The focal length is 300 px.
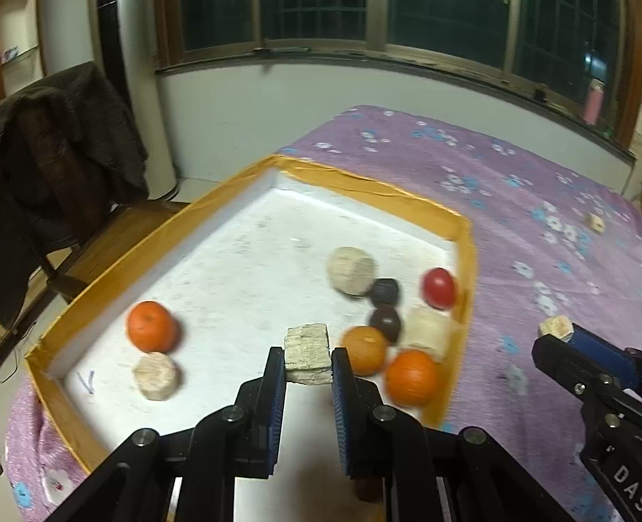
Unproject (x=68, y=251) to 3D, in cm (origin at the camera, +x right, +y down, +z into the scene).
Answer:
(-73.3, -4.0, 64.6)

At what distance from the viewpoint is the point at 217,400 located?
0.508 ft

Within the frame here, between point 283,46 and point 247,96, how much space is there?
0.335 meters

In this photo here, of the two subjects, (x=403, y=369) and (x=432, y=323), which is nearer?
(x=403, y=369)

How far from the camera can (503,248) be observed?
28.2 centimetres

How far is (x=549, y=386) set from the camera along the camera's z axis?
6.48 inches

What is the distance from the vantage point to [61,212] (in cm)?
57.1

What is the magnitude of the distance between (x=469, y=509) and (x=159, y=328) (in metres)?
0.177

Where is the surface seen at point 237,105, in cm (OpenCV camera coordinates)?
(-43.7, -84.3, 141.7)

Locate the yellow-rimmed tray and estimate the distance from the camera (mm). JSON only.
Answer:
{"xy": [374, 193], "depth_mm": 284}

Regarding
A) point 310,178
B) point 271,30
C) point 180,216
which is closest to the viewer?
point 180,216

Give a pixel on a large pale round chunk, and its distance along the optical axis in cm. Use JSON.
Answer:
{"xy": [353, 271], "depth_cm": 20.2}

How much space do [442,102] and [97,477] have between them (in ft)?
4.548

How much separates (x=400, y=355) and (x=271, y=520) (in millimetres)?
116

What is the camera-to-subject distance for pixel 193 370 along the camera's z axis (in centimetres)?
16.6

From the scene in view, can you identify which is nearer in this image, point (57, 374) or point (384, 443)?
point (384, 443)

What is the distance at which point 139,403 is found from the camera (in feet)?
0.469

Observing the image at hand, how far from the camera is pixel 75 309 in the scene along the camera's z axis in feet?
0.479

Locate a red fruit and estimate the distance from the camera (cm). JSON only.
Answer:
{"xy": [438, 288], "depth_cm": 20.8}

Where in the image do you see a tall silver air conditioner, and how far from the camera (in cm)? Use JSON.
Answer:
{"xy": [127, 72], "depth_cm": 107.4}

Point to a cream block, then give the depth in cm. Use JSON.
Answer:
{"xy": [426, 332], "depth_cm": 17.2}

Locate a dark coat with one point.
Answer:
[44, 164]

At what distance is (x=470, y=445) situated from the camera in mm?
58
